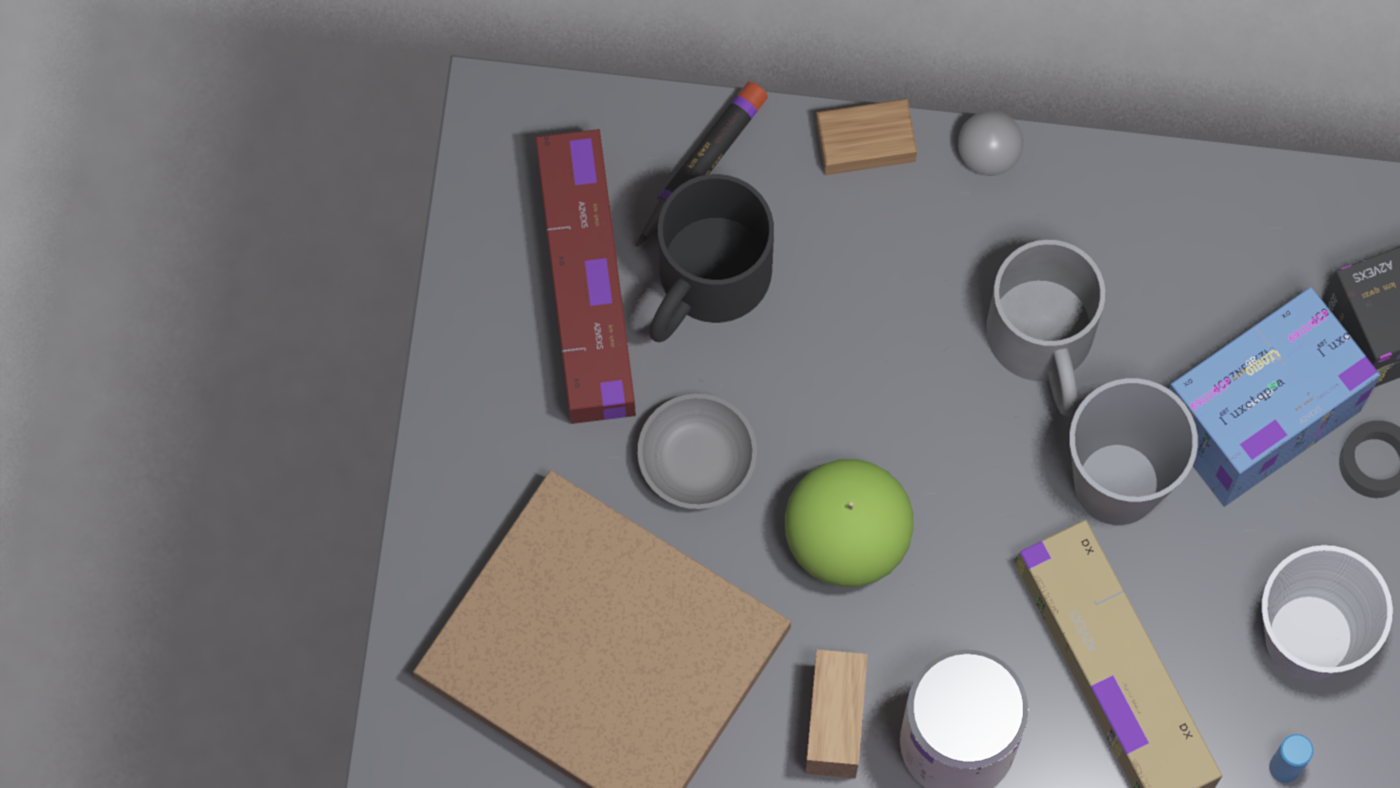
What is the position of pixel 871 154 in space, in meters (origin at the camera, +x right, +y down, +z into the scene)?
(0.112, -0.157, 2.745)

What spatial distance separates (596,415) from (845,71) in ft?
2.850

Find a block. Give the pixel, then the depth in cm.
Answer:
[866,137], 274.8 cm

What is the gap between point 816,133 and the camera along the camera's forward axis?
277.4 centimetres

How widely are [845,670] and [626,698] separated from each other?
140 millimetres

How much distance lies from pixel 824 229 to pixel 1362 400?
36.8 centimetres

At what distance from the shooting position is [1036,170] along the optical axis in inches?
108.90

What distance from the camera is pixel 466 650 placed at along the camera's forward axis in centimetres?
265.4

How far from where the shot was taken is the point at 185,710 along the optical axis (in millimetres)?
3358

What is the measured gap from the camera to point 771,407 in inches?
107.16

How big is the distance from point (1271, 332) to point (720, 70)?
956mm

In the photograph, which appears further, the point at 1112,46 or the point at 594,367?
the point at 1112,46

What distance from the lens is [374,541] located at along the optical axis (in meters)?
3.395

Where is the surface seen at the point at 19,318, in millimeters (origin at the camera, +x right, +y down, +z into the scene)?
(-560, -62, 3448)

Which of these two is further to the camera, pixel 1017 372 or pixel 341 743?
pixel 341 743

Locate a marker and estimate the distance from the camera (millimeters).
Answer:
[711,147], 2753 millimeters

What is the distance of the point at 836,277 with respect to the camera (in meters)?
2.746

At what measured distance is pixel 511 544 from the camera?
2673mm
